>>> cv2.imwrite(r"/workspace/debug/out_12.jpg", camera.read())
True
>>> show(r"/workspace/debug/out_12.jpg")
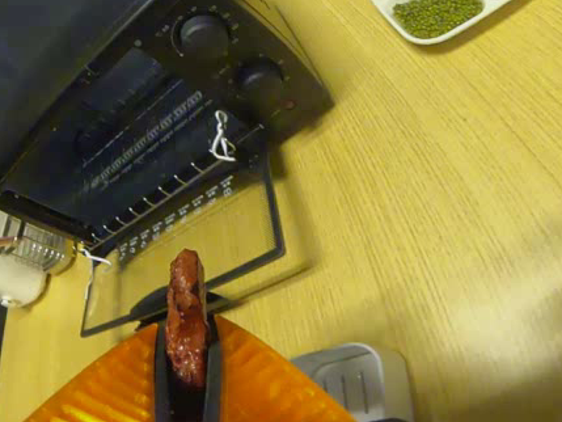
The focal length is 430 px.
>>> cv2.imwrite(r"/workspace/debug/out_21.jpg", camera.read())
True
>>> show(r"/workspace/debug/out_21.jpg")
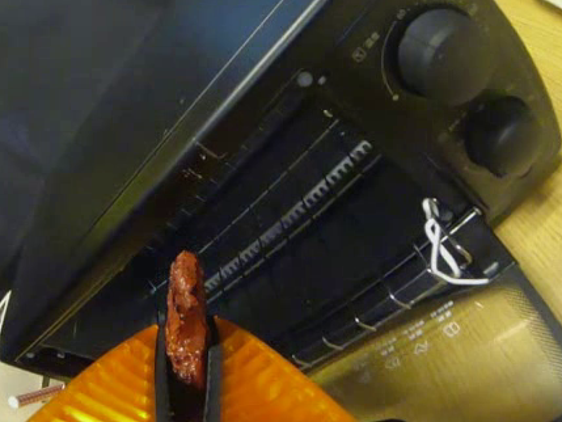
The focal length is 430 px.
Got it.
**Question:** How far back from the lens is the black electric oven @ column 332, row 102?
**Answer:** 14.2 cm

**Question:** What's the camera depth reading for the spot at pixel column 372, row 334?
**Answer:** 23.3 cm

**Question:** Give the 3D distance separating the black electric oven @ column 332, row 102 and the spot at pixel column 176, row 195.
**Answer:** 6.6 cm

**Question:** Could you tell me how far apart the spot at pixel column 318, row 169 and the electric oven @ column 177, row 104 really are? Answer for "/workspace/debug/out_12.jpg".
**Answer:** 20.4 cm

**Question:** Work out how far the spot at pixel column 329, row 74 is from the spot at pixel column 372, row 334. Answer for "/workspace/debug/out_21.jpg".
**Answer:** 17.1 cm

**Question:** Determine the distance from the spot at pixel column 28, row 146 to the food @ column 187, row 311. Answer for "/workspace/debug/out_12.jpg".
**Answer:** 29.1 cm

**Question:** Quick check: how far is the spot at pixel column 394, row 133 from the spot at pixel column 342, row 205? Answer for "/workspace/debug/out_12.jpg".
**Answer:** 7.4 cm

